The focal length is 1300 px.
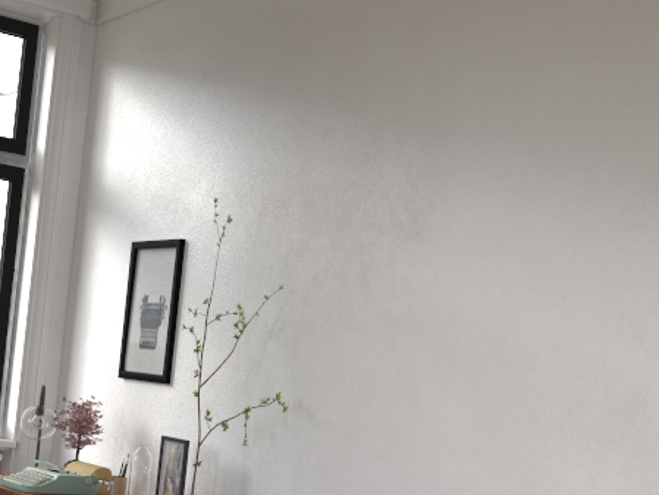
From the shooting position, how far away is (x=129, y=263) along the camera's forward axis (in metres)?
7.94

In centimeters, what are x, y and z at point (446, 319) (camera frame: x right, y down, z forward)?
(48, 29, 535)

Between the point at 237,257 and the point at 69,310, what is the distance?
7.17 ft

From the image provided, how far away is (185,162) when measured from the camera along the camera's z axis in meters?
7.58

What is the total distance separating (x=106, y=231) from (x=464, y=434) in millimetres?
3847

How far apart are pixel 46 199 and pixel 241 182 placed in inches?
85.0

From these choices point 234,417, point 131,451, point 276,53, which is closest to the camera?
point 234,417

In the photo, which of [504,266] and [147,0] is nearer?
[504,266]

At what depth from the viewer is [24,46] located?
8952 millimetres

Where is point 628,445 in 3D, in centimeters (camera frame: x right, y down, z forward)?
(103, 68, 438)

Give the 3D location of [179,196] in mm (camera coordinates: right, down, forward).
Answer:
(-840, -282, 7577)

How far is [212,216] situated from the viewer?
7217 millimetres

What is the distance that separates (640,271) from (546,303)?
481 millimetres

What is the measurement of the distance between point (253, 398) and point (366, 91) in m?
1.64

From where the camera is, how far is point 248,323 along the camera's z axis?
22.0 ft

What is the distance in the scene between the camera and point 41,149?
28.7 feet

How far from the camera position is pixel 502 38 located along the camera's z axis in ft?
17.5

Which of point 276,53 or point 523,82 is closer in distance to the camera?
point 523,82

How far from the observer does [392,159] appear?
5.85m

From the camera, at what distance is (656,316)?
4.38 meters

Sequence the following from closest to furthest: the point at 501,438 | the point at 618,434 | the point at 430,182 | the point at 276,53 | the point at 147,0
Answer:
the point at 618,434 < the point at 501,438 < the point at 430,182 < the point at 276,53 < the point at 147,0

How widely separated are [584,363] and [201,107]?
138 inches

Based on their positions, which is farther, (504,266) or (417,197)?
(417,197)
